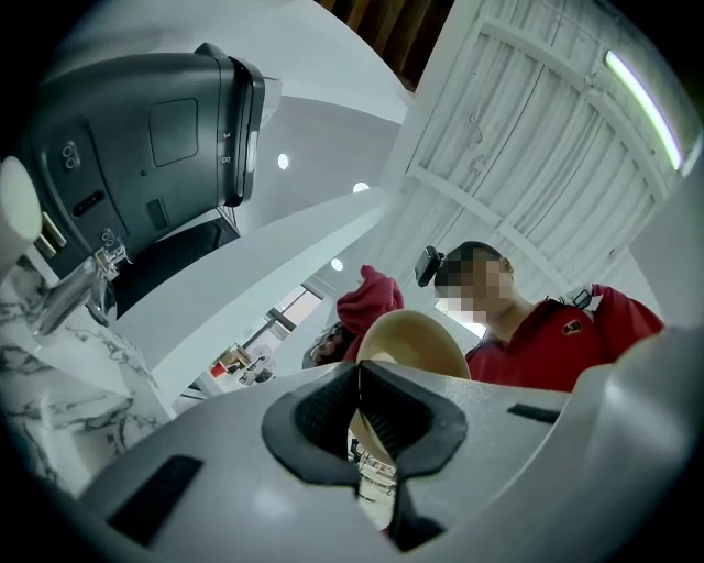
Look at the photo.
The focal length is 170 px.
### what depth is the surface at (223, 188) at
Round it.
Somewhere near 0.4 m.

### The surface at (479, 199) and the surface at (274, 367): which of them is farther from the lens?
Farther: the surface at (274, 367)

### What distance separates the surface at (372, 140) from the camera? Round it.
I'd estimate 2.0 m.

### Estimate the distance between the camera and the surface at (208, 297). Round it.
That's 0.4 m.

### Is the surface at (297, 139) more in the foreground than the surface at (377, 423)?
no

